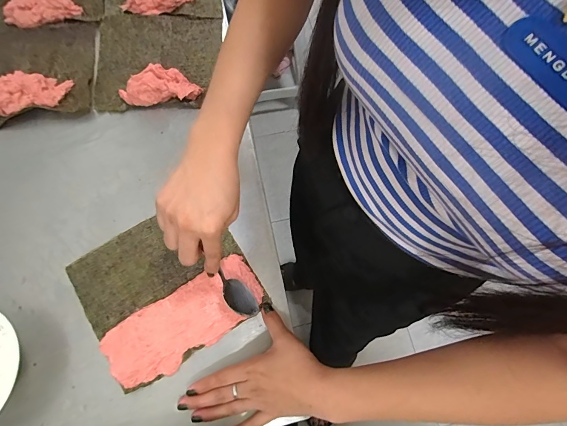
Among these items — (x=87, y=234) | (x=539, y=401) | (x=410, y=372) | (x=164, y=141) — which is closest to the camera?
(x=539, y=401)

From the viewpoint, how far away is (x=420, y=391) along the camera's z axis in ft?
0.941

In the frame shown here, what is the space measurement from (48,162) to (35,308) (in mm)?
208

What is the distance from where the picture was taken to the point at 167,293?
41.8 cm

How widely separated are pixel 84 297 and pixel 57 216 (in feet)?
0.408

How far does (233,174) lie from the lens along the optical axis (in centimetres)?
32.3

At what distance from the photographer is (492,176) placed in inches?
6.08

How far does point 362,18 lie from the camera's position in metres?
0.175

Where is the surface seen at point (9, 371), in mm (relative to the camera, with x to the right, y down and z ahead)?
(-310, 179, 377)

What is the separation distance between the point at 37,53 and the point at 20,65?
32 mm

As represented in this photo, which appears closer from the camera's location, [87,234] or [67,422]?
[67,422]

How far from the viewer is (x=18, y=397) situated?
37.7 centimetres

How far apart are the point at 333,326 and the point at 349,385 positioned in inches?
13.29

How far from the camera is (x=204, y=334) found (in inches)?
15.71

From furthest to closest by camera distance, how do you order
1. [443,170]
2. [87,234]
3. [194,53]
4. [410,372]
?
[194,53] → [87,234] → [410,372] → [443,170]

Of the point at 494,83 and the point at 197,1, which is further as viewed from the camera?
the point at 197,1

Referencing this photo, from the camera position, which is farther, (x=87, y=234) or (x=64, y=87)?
(x=64, y=87)

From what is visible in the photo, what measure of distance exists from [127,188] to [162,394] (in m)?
0.271

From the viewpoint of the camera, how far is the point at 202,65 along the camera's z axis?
0.548 meters

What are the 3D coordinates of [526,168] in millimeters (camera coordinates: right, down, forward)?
(104, -19, 143)

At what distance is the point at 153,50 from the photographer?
0.557 metres

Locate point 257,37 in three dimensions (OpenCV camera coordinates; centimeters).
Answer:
(-2.5, -17.0, 32.3)

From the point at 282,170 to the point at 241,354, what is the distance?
1.020 metres
